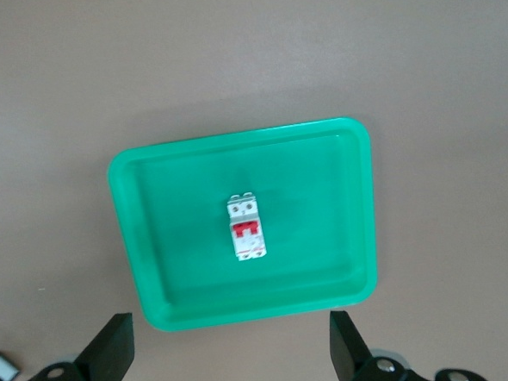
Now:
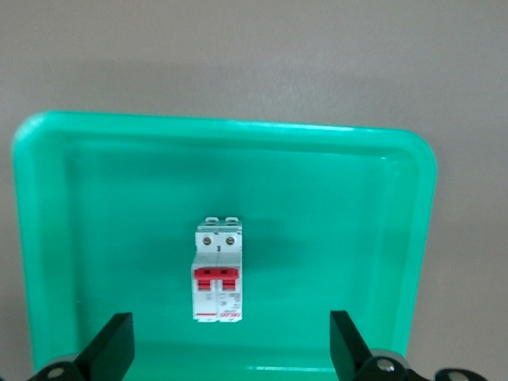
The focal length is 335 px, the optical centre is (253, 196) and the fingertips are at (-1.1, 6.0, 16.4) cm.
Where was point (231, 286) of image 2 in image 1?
[255, 232]
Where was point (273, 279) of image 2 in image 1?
[282, 227]
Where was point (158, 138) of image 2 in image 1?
[191, 152]
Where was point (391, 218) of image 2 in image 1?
[349, 172]
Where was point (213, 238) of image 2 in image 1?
[238, 206]
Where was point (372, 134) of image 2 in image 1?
[324, 123]
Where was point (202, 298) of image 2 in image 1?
[239, 242]
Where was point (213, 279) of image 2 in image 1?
[244, 229]
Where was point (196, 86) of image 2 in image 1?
[208, 115]
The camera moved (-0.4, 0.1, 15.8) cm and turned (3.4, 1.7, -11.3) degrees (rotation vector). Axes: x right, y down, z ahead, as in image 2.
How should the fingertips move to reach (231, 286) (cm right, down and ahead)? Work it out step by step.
Same point in image 1: (255, 232)
Lens distortion: small
Without the rotation = (255, 232) rotated by (-3.4, -1.7, 11.3) degrees = (236, 251)
Disparity in y = 251 − 286 = -35 px
Pixels from centre = 251 − 196 = 55 px
Depth = (focal length × move down − pixels from centre × move ahead) ÷ disparity = (335 × 0.1 − 55 × 15.8) ÷ (-35) = (33.5 − 869) ÷ (-35) = -835.5 ÷ (-35) = 23.9 cm
Right of the camera = (x − centre x) × depth ÷ focal length = (231 − 253) × 23.9 ÷ 335 = -1.6 cm
Down from the camera = (y − centre y) × depth ÷ focal length = (286 − 196) × 23.9 ÷ 335 = 6.4 cm
From the fingertips = (right, down, depth) − fingertips = (-1.6, 6.4, 23.9) − (-1.1, 6.0, 16.4) = (-0.5, 0.4, 7.5) cm
Between the fingers? no
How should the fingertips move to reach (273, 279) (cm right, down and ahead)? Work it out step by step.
Same point in image 1: (282, 227)
Lens distortion: small
Without the rotation = (282, 227) rotated by (-3.4, -1.7, 11.3) degrees = (264, 251)
Disparity in y = 251 − 279 = -28 px
Pixels from centre = 251 − 196 = 55 px
Depth = (focal length × move down − pixels from centre × move ahead) ÷ disparity = (335 × 0.1 − 55 × 15.8) ÷ (-28) = (33.5 − 869) ÷ (-28) = -835.5 ÷ (-28) = 29.8 cm
Right of the camera = (x − centre x) × depth ÷ focal length = (273 − 253) × 29.8 ÷ 335 = 1.8 cm
Down from the camera = (y − centre y) × depth ÷ focal length = (279 − 196) × 29.8 ÷ 335 = 7.4 cm
From the fingertips = (right, down, depth) − fingertips = (1.8, 7.4, 29.8) − (-1.1, 6.0, 16.4) = (2.9, 1.4, 13.4) cm
Between the fingers? no
